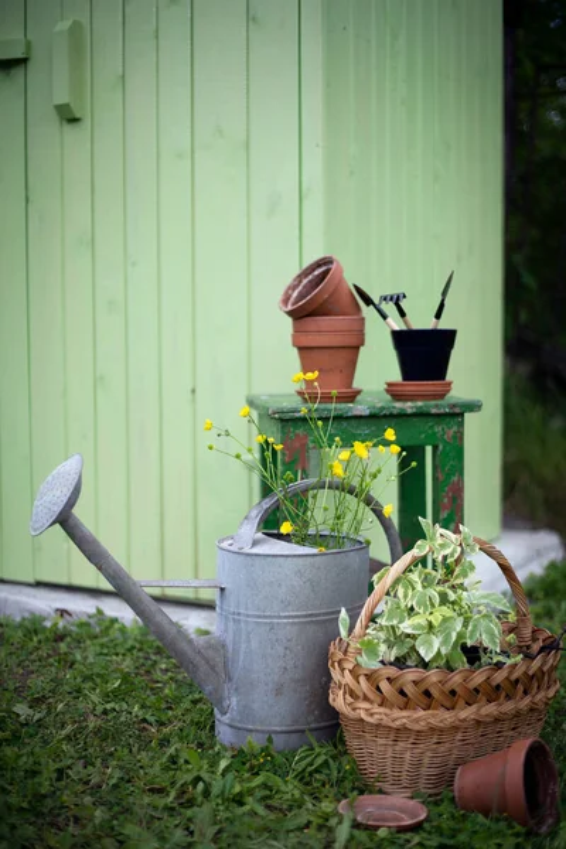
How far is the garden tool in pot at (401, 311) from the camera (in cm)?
325.2
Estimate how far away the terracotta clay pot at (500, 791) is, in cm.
226.2
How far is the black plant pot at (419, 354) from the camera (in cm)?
326.4
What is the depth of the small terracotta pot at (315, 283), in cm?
319.1
